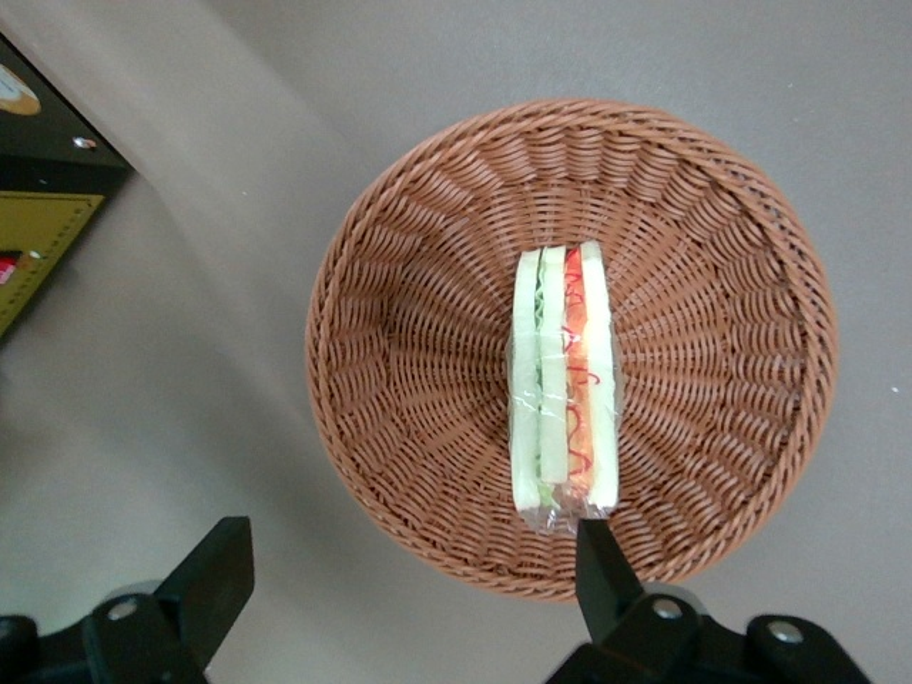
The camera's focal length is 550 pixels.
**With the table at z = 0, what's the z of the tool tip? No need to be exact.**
approximately 21 cm

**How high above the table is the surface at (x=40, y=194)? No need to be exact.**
approximately 6 cm

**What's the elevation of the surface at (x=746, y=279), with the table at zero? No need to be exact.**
approximately 3 cm

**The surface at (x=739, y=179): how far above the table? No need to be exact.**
approximately 6 cm

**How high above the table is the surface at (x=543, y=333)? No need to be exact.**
approximately 7 cm

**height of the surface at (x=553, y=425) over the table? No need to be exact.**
approximately 11 cm

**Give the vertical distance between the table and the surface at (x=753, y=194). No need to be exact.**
approximately 5 cm

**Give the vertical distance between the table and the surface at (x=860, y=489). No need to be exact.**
approximately 0 cm

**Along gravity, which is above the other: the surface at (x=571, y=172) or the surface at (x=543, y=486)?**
the surface at (x=543, y=486)

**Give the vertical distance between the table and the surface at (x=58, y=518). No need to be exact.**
approximately 0 cm

